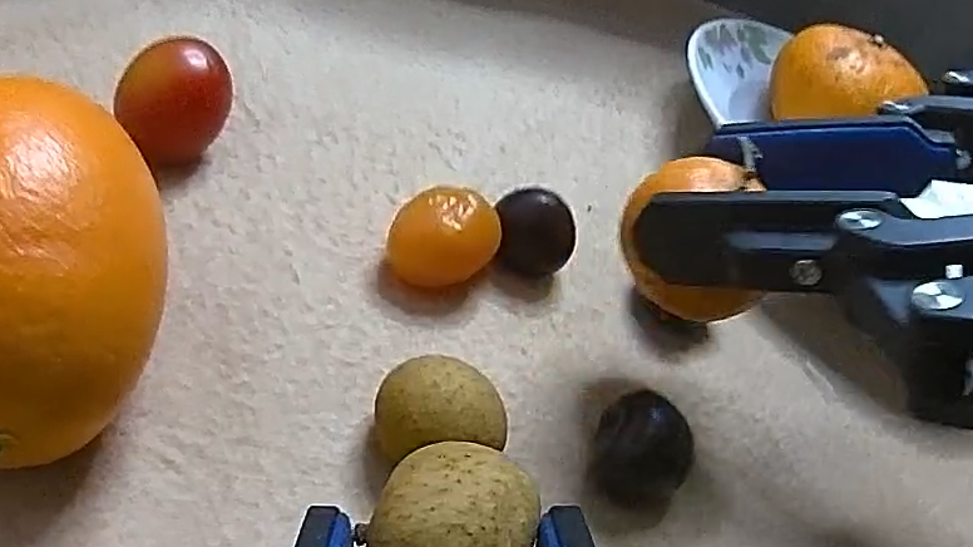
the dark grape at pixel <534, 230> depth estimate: 19.1 cm
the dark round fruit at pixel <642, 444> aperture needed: 2.3 cm
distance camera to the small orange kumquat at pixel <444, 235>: 17.7 cm
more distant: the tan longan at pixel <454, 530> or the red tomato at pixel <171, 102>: the red tomato
